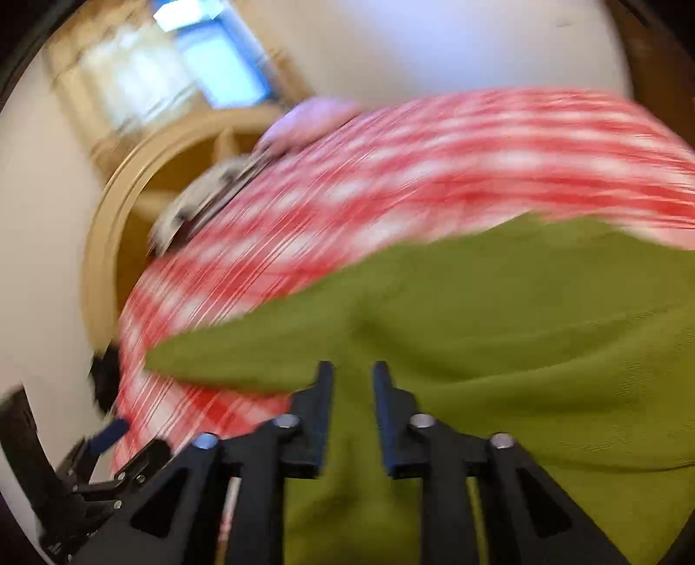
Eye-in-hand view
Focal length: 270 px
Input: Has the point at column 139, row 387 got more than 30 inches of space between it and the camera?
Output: No.
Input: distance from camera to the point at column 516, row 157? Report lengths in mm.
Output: 311 millimetres.
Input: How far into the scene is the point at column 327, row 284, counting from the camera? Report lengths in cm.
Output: 30.1 centimetres.
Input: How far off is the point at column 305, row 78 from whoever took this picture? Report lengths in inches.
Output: 58.9 inches.
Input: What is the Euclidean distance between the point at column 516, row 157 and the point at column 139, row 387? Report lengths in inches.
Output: 28.9 inches.
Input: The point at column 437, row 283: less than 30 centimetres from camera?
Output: Yes.
